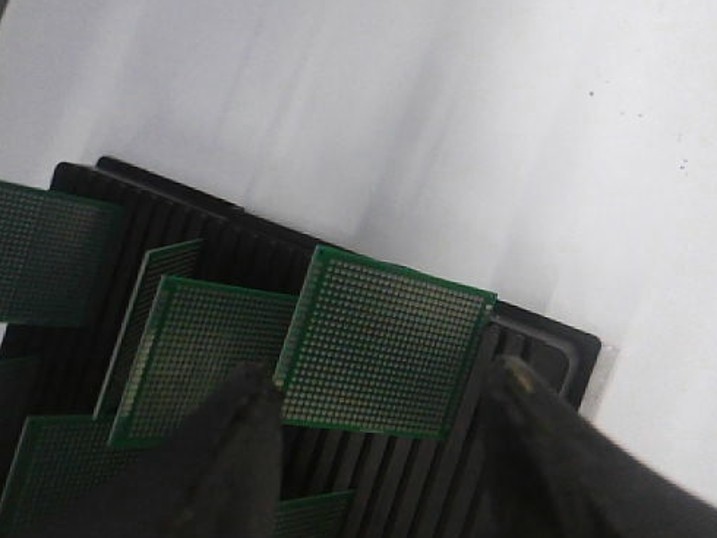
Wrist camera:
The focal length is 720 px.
Can you tell how far point (249, 377) is from the camera?
approx. 0.116 meters
Can you tell how far point (452, 309) is from the camera?
approx. 0.266 meters
Can you tell how far point (291, 240) is from the camera?
approx. 0.318 meters
Can you tell how far point (523, 521) is from the camera?
approx. 0.100 meters
Can you tell how far point (54, 524) is from the camera?
approx. 0.075 meters
Can you tell how far point (641, 322) is from the camera?
approx. 0.286 meters
Check whether the distance from the camera to point (698, 506) is below 0.037 meters.
no
